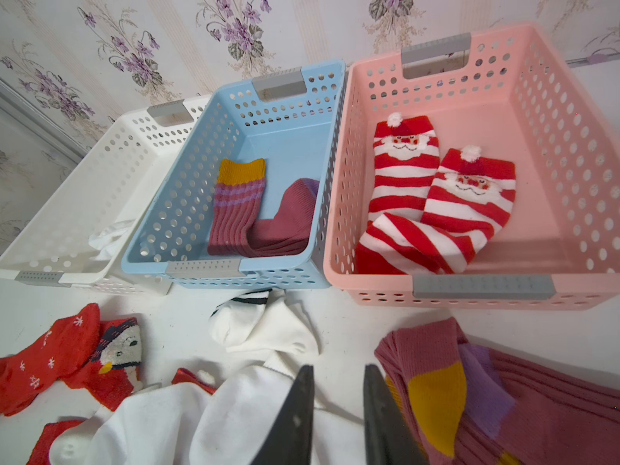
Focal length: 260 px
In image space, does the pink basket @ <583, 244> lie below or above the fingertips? above
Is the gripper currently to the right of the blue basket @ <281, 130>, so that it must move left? yes
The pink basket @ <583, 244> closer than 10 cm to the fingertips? no
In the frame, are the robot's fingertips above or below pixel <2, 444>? above
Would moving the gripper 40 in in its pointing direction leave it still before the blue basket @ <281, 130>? no
